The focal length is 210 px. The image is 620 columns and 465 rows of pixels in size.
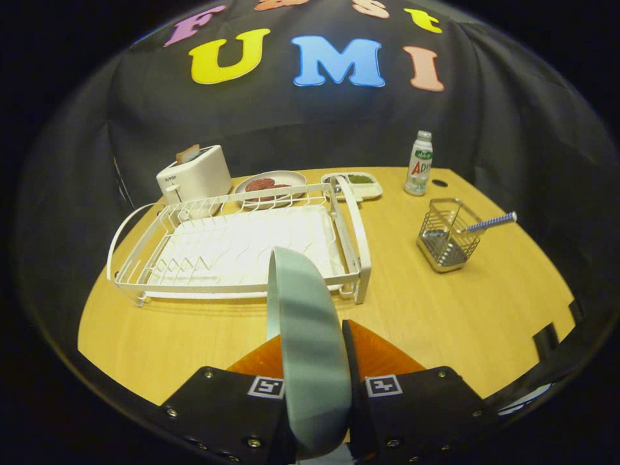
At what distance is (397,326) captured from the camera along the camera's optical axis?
0.228m

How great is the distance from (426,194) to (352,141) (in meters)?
0.402

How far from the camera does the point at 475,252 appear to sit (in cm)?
31.8

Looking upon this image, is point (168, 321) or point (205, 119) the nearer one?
point (168, 321)

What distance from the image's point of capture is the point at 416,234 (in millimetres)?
388

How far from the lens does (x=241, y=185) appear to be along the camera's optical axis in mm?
593

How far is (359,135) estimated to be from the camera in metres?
0.741

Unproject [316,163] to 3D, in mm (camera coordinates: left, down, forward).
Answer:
(-20, -316, 806)

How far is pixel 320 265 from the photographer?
339 mm

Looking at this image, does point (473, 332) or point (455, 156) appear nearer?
point (473, 332)

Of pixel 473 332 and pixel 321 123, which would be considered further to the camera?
pixel 321 123

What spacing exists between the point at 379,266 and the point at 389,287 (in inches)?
1.93

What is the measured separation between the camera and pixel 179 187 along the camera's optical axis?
41.5 centimetres

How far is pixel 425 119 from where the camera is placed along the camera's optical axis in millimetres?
681

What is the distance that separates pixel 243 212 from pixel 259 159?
0.393 metres

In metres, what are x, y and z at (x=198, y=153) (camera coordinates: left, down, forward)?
(0.335, -0.269, 0.524)

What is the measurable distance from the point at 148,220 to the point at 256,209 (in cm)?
39.5
